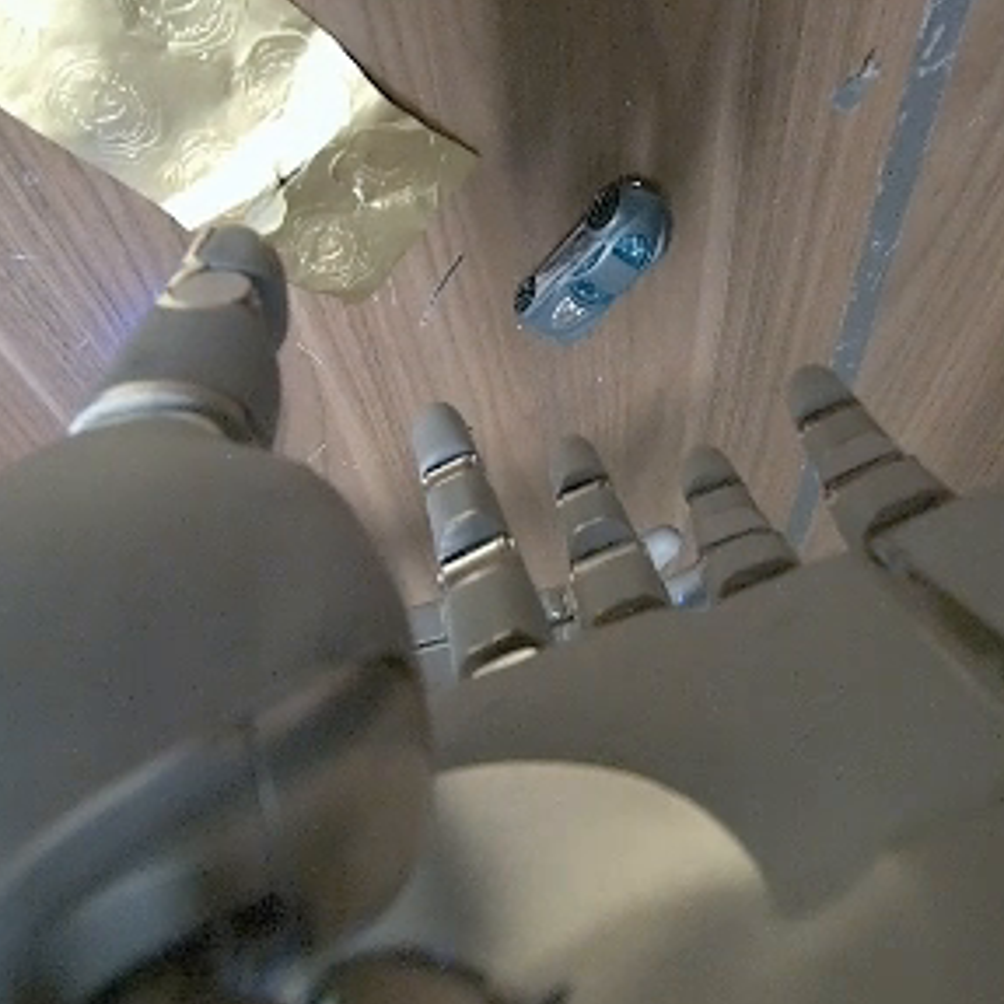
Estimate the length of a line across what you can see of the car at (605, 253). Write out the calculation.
Actual size ≈ 7.3 cm
Edge pixels: (535, 333), (660, 192)
Size in the image = √((660 - 535)² + (333 - 192)²) = 188 px
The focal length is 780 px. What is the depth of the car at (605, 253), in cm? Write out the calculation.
Distance from the camera = focal length × actual size / size in the image = 780 × 7.3 / 188 = 30.3 cm
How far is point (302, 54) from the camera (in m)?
0.240
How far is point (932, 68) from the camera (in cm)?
29.3
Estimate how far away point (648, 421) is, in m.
0.416
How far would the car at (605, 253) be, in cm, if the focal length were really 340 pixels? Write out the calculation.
Distance from the camera = focal length × actual size / size in the image = 340 × 7.3 / 188 = 13.2 cm
